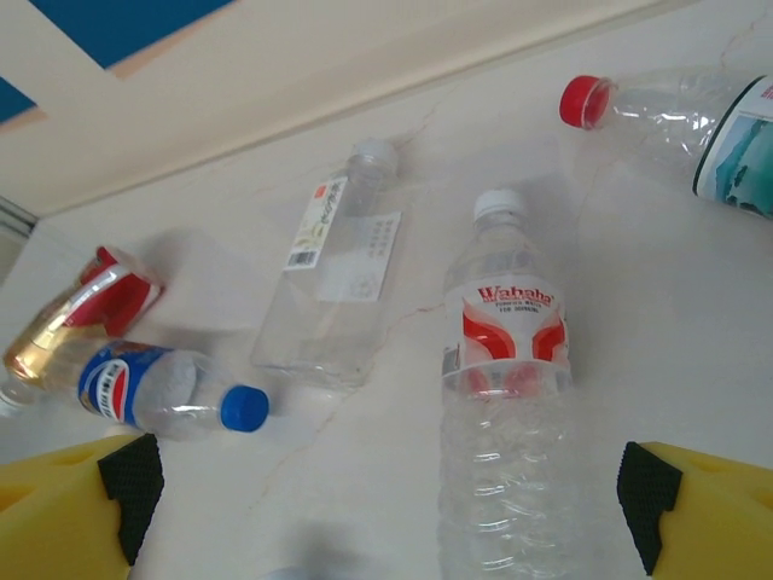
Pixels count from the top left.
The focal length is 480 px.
The gap between the jaw tips and the blue-capped Pepsi bottle at (170, 393) is about 0.284m.
